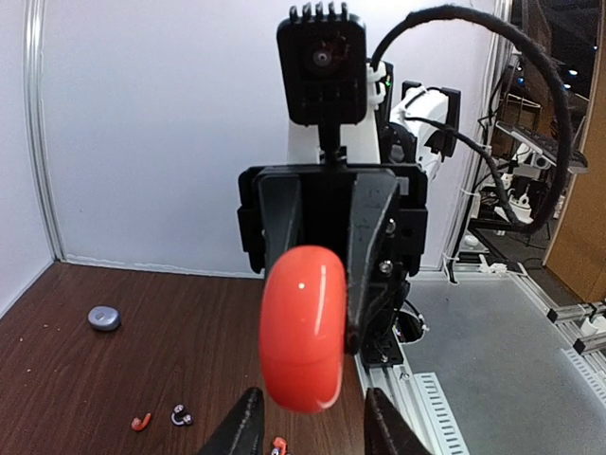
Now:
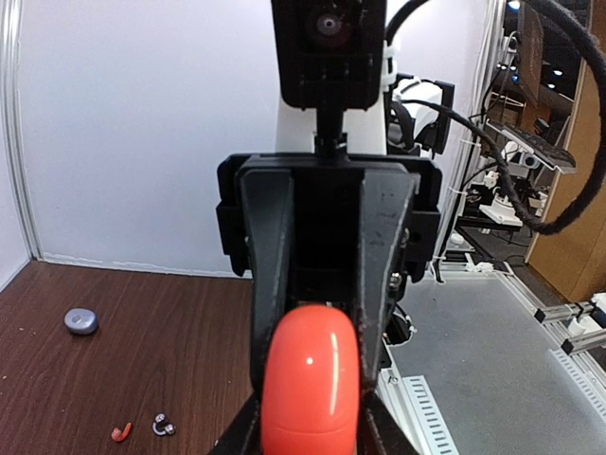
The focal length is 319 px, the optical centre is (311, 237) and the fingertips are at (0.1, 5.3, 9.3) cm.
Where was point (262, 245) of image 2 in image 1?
[274, 230]
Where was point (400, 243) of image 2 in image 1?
[384, 229]
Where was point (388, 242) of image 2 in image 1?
[372, 226]
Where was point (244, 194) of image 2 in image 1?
[261, 194]
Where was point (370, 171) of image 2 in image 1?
[361, 174]
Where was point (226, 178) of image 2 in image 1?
[246, 185]
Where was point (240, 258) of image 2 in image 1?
[257, 254]
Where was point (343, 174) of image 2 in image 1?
[340, 178]
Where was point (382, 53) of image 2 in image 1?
[365, 78]
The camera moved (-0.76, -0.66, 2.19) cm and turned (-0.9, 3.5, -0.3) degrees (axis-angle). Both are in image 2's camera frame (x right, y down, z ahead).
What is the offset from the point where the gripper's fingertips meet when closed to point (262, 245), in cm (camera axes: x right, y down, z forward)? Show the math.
Match in image 1: (274, 230)
Lens distortion: small
With the camera's turn undone = (274, 230) rotated by (0.9, -3.5, 0.3) degrees = (254, 225)
Parallax in y = 225 - 245 = -20 px
Pixels from centre = 225 - 237 = -12 px
Depth = (focal length * move down - pixels from centre * move ahead) / parallax = (319 * (-0.66) - (-12) * 2.19) / (-20) = (-210.54 - (-26.28)) / (-20) = -184.26 / (-20) = 9.2 cm
Right of the camera = (x - centre x) * depth / focal length = (262 - 311) * 9.2 / 319 = -1.4 cm
Down from the camera = (y - centre y) * depth / focal length = (245 - 237) * 9.2 / 319 = 0.2 cm
Offset = (right, down, depth) - fingertips = (-1.4, 0.2, 9.2) - (0.1, 5.3, 9.3) = (-1.5, -5.1, -0.1) cm
Would the fingertips close on that exact spot? no
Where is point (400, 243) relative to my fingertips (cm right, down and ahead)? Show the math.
Match in image 1: (384, 229)
Lens distortion: small
With the camera's turn undone = (384, 229) rotated by (0.9, -3.5, 0.3) degrees = (364, 224)
Parallax in x = 364 - 400 = -36 px
Pixels from centre = 364 - 311 = 53 px
Depth = (focal length * move right - pixels from centre * move ahead) / parallax = (319 * (-0.76) - 53 * 2.19) / (-36) = (-242.44 - 116.07) / (-36) = -358.51 / (-36) = 10.0 cm
Right of the camera = (x - centre x) * depth / focal length = (400 - 311) * 10.0 / 319 = 2.8 cm
Down from the camera = (y - centre y) * depth / focal length = (243 - 237) * 10.0 / 319 = 0.2 cm
Offset = (right, down, depth) - fingertips = (2.8, 0.2, 10.0) - (0.1, 5.3, 9.3) = (2.7, -5.1, 0.7) cm
Would the fingertips close on that exact spot? no
